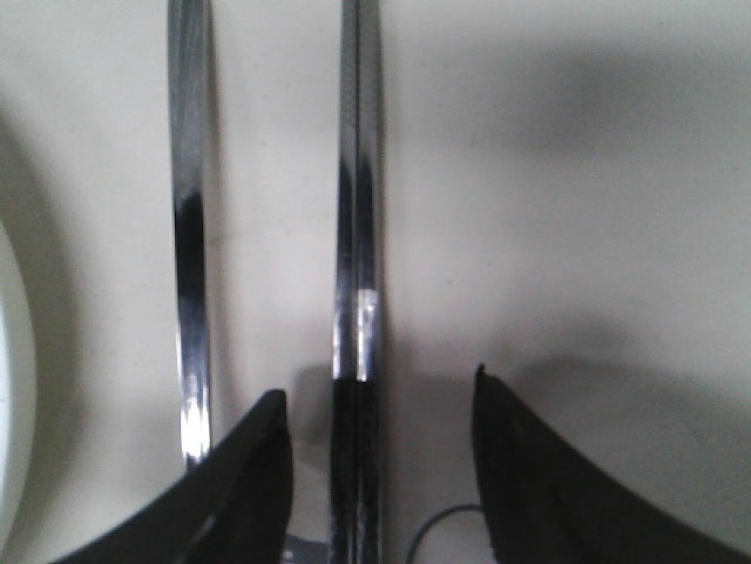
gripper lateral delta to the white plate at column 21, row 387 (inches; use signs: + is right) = -3.2
